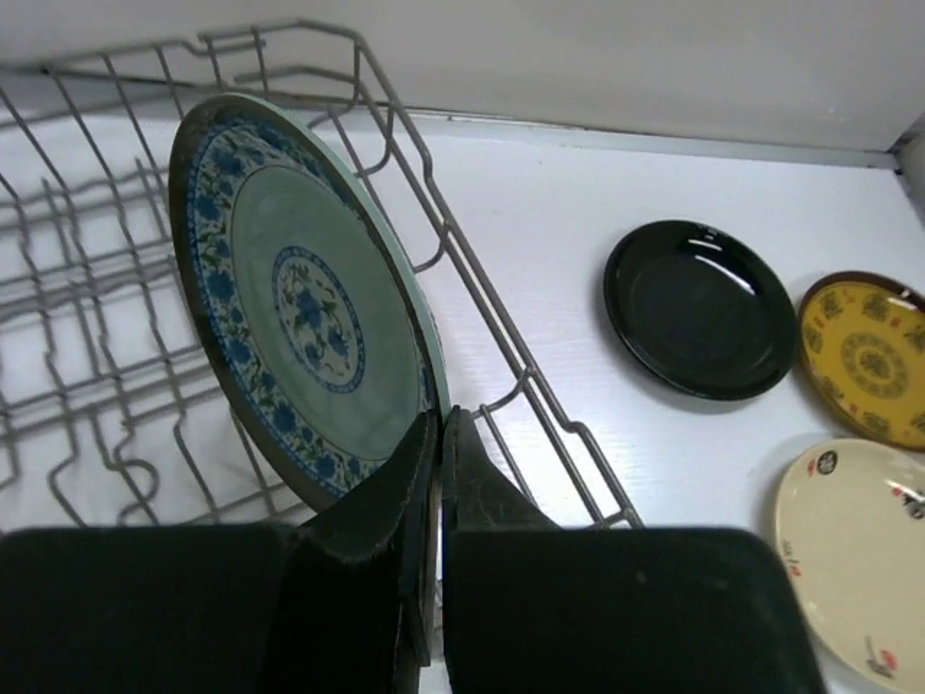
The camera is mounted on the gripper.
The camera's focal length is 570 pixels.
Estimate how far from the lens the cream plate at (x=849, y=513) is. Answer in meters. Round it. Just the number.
0.37
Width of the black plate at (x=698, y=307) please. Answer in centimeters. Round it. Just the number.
14
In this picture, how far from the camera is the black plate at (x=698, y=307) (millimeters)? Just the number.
416
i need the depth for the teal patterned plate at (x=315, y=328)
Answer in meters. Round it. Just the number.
0.20
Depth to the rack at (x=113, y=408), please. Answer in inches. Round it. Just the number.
13
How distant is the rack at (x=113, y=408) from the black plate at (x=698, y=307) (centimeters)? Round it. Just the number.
39
